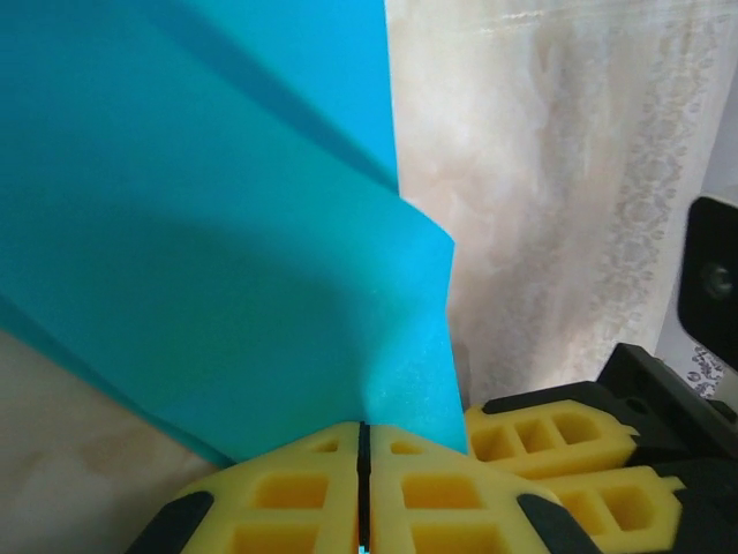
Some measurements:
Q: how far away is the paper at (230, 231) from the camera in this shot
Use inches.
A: 2.5 in
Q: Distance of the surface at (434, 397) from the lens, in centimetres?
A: 11.2 cm
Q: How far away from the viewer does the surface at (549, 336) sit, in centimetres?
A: 20.1 cm
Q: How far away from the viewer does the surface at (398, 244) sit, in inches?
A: 3.5 in
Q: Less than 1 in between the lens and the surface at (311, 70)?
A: no
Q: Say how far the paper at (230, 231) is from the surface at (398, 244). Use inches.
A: 1.5 in
